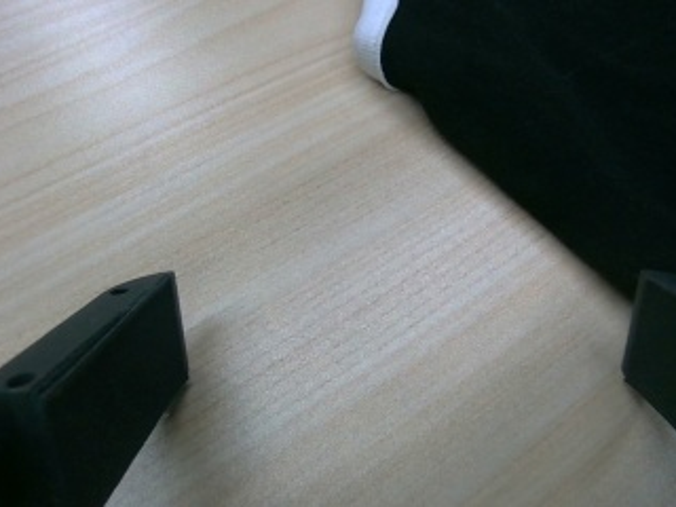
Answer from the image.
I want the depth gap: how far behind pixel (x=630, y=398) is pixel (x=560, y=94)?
~3.5 centimeters
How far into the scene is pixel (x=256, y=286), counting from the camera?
~11.2 centimeters
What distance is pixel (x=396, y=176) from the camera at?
~12.4 centimeters
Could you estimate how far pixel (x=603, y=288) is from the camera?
~10.7 centimeters
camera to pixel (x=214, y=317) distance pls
~10.9 centimeters
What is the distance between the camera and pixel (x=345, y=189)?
~12.3 centimeters
